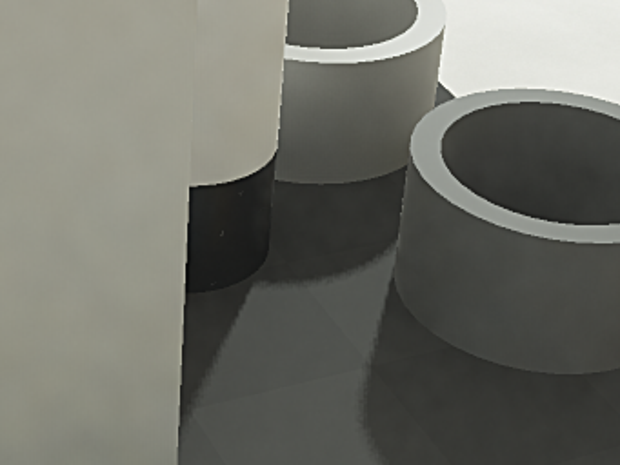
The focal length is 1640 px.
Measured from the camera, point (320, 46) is 64.8 cm away.
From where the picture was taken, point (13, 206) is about 37.2 cm away.
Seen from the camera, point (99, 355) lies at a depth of 40.6 cm.
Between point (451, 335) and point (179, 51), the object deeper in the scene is point (451, 335).
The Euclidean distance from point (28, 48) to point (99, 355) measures 8.8 cm.
